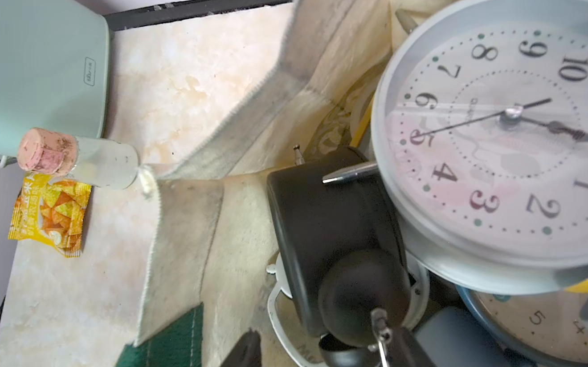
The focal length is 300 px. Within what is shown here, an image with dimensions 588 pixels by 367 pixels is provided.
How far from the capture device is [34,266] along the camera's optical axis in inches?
20.88

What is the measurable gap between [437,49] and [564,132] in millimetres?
54

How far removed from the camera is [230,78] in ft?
1.315

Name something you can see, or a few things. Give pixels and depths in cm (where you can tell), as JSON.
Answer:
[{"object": "black alarm clock", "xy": [324, 216]}, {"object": "pale blue twin-bell clock", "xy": [532, 124], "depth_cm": 9.8}]

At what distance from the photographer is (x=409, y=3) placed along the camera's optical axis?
12.8 cm

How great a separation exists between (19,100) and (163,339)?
16.38 inches

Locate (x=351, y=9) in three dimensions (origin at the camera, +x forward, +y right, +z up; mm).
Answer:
(118, 24, 66)

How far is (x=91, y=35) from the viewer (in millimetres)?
476

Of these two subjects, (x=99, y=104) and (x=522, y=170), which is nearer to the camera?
(x=522, y=170)

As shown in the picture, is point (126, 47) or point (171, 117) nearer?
point (171, 117)

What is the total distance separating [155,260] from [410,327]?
147 mm

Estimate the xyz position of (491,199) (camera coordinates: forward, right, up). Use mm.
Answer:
(96, 68, -5)

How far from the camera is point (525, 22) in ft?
0.337

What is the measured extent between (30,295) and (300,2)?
63.3cm

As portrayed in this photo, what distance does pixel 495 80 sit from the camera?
106mm

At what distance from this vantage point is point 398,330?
0.289 ft

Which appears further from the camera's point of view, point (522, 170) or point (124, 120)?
point (124, 120)

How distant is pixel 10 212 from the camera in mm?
608
